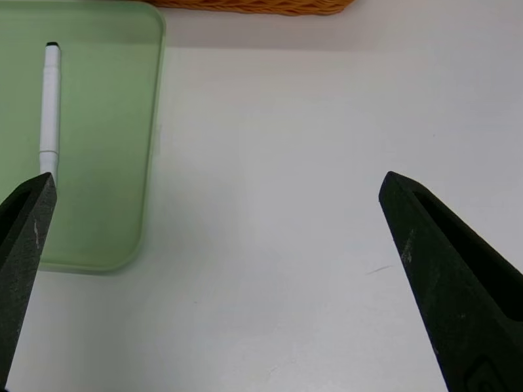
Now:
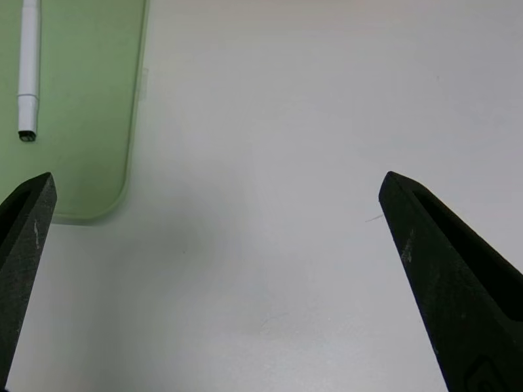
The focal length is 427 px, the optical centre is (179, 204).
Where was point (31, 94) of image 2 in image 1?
[51, 151]
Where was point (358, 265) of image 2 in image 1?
[362, 317]
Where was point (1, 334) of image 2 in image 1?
on the gripper
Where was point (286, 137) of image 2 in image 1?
[292, 193]
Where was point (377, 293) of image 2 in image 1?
[380, 344]
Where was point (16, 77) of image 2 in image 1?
[38, 133]
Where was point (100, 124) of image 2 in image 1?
[117, 179]
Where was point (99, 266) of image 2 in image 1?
[116, 316]
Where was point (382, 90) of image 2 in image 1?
[382, 147]
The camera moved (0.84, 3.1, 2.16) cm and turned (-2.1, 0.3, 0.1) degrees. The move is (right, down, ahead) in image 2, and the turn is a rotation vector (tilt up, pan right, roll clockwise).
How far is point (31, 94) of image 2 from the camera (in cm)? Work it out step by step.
Same point in image 1: (51, 151)
Lens distortion: small
With the camera's turn undone = (51, 151) rotated by (2.1, -0.3, -0.1) degrees = (48, 135)
Disparity in y = 135 - 94 = 41 px
Pixels from centre = 135 - 204 = -69 px
Depth = (focal length × move down - pixels from centre × move ahead) / disparity = (427 × 3.1 - (-69) × 2.16) / 41 = (1323.7 - (-149.04)) / 41 = 1472.74 / 41 = 35.9 cm
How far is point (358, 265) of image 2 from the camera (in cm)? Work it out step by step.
Same point in image 1: (362, 317)
Lens distortion: small
With the camera's turn undone = (362, 317) rotated by (2.1, -0.3, -0.1) degrees = (358, 300)
Disparity in y = 300 - 265 = 35 px
Pixels from centre = 300 - 204 = 96 px
Depth = (focal length × move down - pixels from centre × move ahead) / disparity = (427 × 3.1 - 96 × 2.16) / 35 = (1323.7 - 207.36) / 35 = 1116.34 / 35 = 31.9 cm
